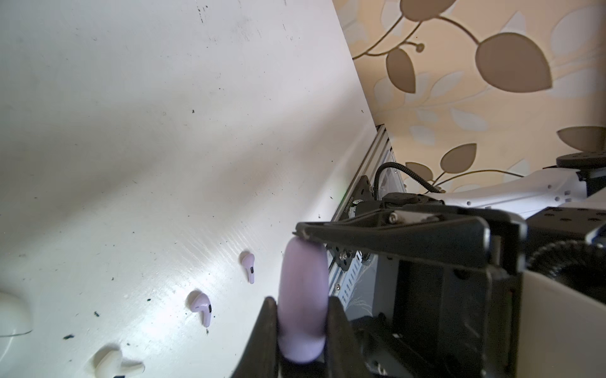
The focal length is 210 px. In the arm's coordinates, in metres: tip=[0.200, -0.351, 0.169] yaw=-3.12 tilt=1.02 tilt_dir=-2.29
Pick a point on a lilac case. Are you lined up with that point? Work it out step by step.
Lilac case: pixel (305, 284)
Where the gripper would land if it went straight down: (176, 273)
Gap right in the image ≈ -0.012 m, after correcting for the viewing angle (in raw pixels, the point is right of the landing spot)
Gap up in the image ≈ 0.013 m, after correcting for the viewing angle (in raw pixels, the point is below the landing spot)
Image right, in the arm's axes = (cos(yaw), sin(yaw)) = (cos(-3.12), sin(-3.12)) = (-1.000, -0.022)
Image up, in the arm's axes = (-sin(yaw), cos(yaw)) = (0.022, -1.000)
Move = gap right * image right + gap up * image up = -0.012 * (-1.000, -0.022) + 0.013 * (0.022, -1.000) = (0.012, -0.013) m
Goal = tip + move = (0.200, -0.351) + (0.012, -0.013) = (0.212, -0.364) m
Length of the move = sqrt(0.012^2 + (-0.013)^2) = 0.018 m
Lined up (within 0.02 m)? 0.018 < 0.02, so yes
